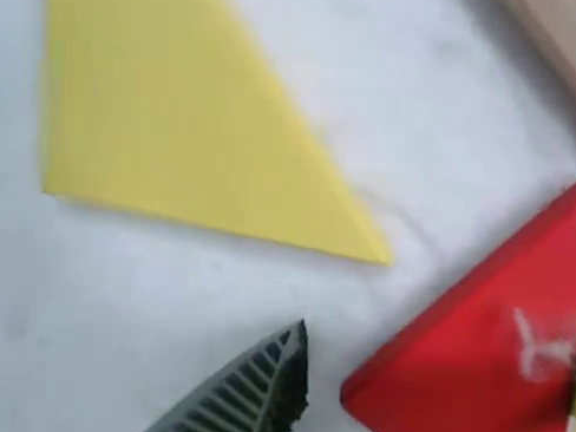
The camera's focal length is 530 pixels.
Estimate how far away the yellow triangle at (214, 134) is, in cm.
9.9
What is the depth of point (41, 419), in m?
0.131
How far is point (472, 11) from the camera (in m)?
0.097
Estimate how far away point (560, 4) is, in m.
0.096
